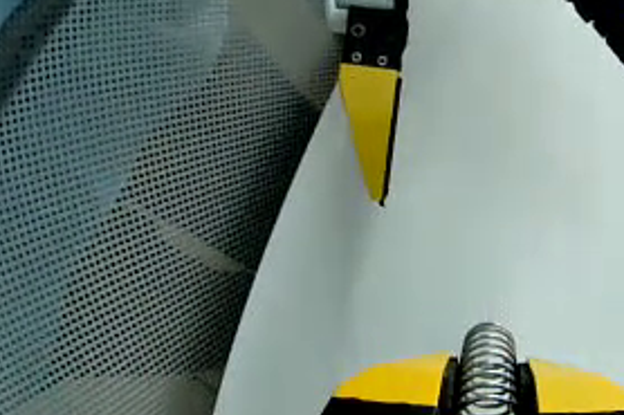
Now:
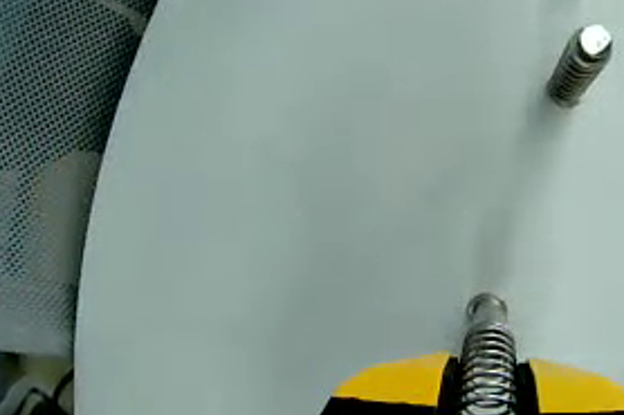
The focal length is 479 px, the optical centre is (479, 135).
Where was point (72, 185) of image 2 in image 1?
out of view
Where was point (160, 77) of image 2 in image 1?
[276, 366]
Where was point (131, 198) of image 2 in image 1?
out of view
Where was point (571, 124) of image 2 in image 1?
out of view
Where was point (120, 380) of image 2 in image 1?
out of view
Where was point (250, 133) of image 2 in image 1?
out of view
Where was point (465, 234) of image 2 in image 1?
out of view
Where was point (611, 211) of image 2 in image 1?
out of view
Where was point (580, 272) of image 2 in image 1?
out of view
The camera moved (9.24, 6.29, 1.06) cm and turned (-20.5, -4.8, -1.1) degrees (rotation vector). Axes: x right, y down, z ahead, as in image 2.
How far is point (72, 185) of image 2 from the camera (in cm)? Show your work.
Match in image 1: out of view, so can't triangulate
Depth: about 20.2 cm
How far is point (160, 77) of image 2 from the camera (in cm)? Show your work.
Match in image 1: (276, 366)
Lens distortion: too large to triangulate
Depth: about 21.5 cm
